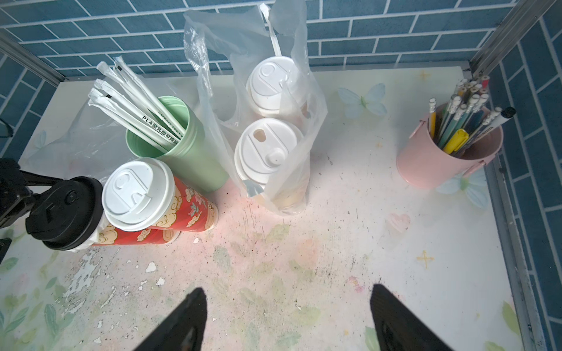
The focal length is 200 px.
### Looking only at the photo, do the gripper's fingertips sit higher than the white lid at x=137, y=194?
No

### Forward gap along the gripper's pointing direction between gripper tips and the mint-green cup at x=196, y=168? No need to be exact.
10 in

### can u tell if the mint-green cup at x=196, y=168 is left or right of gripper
Left

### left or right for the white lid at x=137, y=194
Left

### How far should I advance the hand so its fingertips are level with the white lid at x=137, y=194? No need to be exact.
6 in

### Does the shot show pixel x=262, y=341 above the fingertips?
No

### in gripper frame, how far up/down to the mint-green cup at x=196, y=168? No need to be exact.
2 in down

